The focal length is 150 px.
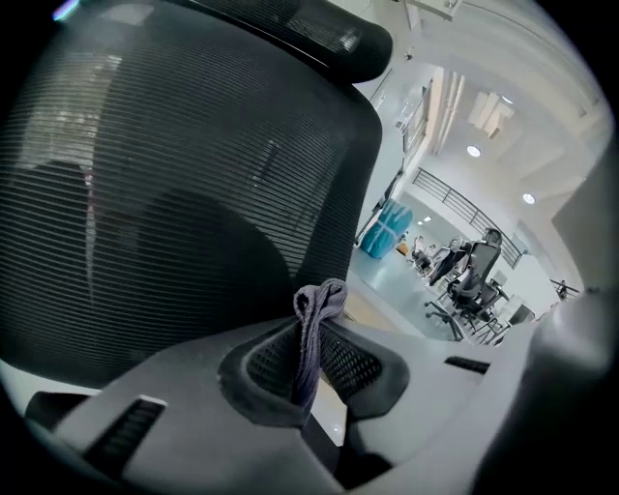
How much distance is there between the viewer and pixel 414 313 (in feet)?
4.422

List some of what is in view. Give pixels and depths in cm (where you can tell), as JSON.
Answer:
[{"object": "backrest", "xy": [175, 194], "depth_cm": 10.3}, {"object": "folded grey-violet cloth", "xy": [314, 330]}]

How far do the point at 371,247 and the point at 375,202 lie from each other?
1253 millimetres

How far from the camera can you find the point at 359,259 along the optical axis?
6.642ft

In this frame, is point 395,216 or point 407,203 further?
point 407,203

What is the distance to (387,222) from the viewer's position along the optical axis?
2.063 metres

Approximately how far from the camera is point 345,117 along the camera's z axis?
0.177 metres

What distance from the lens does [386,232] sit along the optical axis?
2.096m

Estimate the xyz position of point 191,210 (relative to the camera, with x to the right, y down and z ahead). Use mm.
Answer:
(-106, -32, 111)

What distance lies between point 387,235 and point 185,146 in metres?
2.408

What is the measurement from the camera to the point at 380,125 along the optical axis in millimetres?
207

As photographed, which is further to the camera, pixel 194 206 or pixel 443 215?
pixel 443 215

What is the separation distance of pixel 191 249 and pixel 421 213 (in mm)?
7677

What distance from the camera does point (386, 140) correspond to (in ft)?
2.245

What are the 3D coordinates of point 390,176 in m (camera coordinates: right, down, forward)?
(0.654, -0.560, 1.029)

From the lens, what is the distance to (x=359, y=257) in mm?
2094

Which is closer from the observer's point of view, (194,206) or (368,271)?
(194,206)

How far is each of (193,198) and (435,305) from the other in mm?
2435
